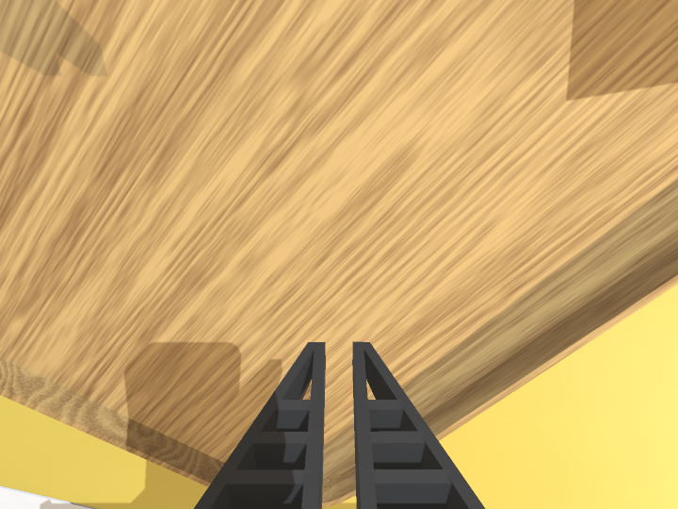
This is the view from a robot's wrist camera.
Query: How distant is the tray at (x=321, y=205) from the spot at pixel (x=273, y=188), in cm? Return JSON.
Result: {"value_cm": 1.4}
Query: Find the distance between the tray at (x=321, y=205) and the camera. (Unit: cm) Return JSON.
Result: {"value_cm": 13.6}
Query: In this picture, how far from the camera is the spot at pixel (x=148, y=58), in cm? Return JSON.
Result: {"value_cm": 11.5}
